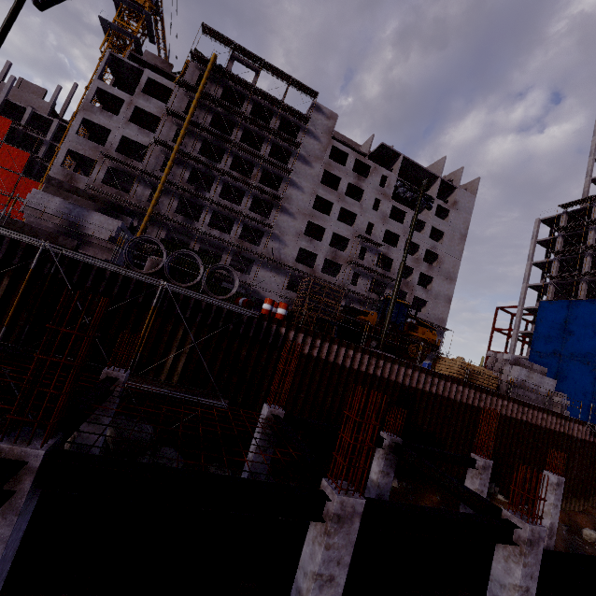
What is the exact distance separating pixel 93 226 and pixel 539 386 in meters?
30.3

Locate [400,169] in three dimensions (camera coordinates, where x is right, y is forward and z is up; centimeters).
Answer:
(1737, 5072, 2178)

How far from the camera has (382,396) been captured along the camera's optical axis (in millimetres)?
16528

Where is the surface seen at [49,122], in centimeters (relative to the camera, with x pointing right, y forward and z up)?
(-4498, 5406, 3165)

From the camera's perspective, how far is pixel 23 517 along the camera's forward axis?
13.1ft

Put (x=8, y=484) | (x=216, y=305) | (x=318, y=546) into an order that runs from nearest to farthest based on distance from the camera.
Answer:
1. (x=8, y=484)
2. (x=318, y=546)
3. (x=216, y=305)

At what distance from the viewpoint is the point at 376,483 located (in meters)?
11.2

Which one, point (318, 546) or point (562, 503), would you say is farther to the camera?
point (562, 503)

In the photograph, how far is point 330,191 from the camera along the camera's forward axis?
4269cm

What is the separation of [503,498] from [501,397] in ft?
18.7

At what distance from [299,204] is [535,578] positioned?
3967cm

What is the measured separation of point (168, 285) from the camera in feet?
41.8

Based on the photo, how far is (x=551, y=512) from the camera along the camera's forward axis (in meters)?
14.1

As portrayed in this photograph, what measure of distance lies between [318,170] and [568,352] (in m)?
41.4

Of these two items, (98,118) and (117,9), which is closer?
(98,118)

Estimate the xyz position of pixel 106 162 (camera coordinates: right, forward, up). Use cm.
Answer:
(-2152, 3354, 1524)

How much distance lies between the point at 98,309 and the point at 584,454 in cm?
3189

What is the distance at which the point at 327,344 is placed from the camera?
15530 mm

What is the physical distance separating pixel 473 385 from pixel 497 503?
625 cm

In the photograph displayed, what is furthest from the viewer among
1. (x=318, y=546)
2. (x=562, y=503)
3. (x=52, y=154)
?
(x=52, y=154)

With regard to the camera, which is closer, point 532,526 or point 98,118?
point 532,526

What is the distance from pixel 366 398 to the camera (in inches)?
642

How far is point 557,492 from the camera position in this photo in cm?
1432
